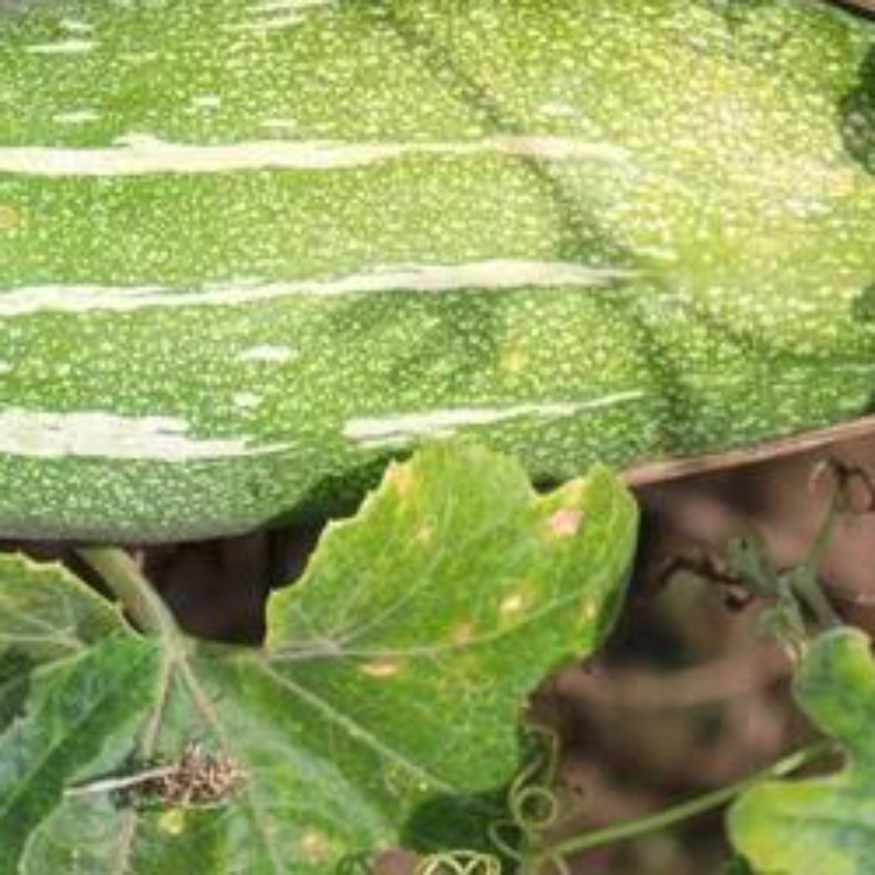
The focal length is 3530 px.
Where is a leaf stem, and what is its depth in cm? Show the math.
Pixel: (694, 806)
Edges: (551, 859), (838, 747)
Size in pixels = sqrt((838 - 551)^2 + (859 - 747)^2) = 308 px
Actual size ≈ 6.2 cm
Distance = focal length * actual size / size in pixels = 3530 * 6.2 / 308 = 71.1 cm
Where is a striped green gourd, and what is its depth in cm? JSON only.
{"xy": [260, 253], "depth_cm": 70.3}
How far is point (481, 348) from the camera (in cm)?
71.2
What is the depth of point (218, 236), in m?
0.70
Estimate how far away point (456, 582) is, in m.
0.70
